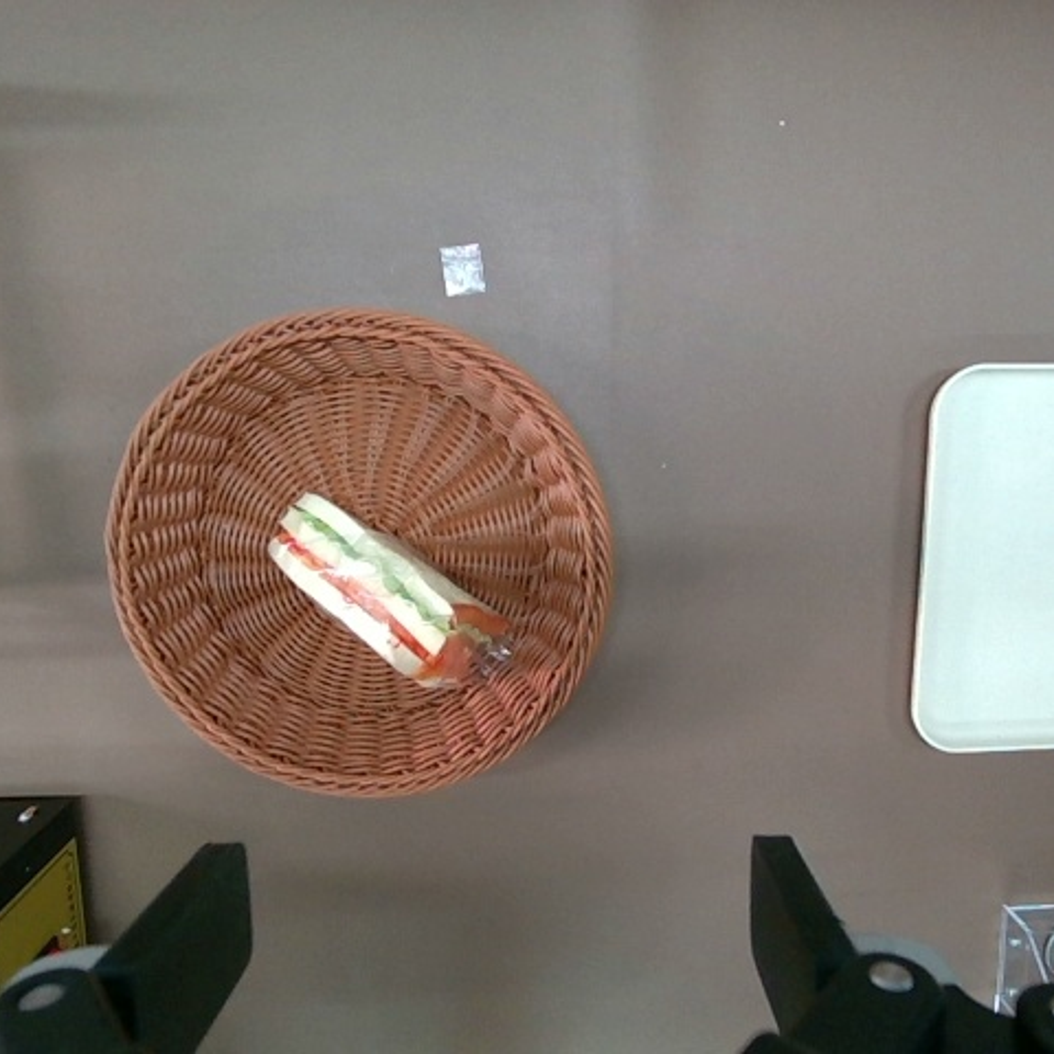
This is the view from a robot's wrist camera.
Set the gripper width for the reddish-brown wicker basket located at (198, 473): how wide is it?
29.7 cm
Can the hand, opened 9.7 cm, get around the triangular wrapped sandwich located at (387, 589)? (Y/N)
Y
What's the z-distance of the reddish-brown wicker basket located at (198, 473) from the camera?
52.4 cm
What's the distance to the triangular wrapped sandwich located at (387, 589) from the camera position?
46.2 cm
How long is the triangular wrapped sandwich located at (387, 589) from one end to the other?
16.6 cm
